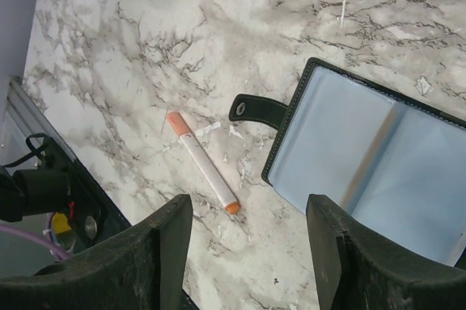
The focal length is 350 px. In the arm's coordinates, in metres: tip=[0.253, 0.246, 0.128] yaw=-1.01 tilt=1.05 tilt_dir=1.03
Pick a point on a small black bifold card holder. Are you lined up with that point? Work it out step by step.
Small black bifold card holder: at (429, 178)
Spot straight below the gripper: (349, 186)
Gap right in the image: about 0.049 m
Gap up in the image: about 0.006 m
Image right, in the arm's axes = (cos(yaw), sin(yaw)) = (cos(-1.01), sin(-1.01)) = (0.532, -0.847)
Image up, in the arm's axes = (-sin(yaw), cos(yaw)) = (0.847, 0.532)
Move = gap right * image right + gap up * image up = 0.049 * (0.532, -0.847) + 0.006 * (0.847, 0.532) = (0.031, -0.038) m
New position = tip + move = (0.253, 0.246) + (0.031, -0.038) = (0.284, 0.208) m
Length of the move = sqrt(0.031^2 + (-0.038)^2) = 0.049 m
Lined up (within 0.02 m)? 0.049 >= 0.02, so no
